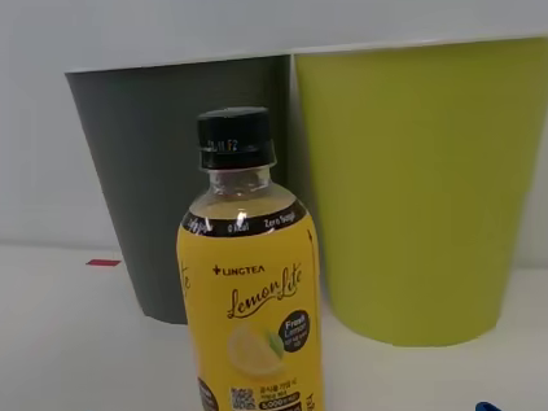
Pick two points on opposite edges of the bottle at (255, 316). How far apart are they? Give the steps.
True span ≈ 5.8 cm
Edges: (189, 327), (319, 307)
Span in the image = √((319 - 189)² + (327 - 307)²) = 132 px
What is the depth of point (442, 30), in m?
0.47
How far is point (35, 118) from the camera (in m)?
0.63
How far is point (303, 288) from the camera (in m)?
0.22
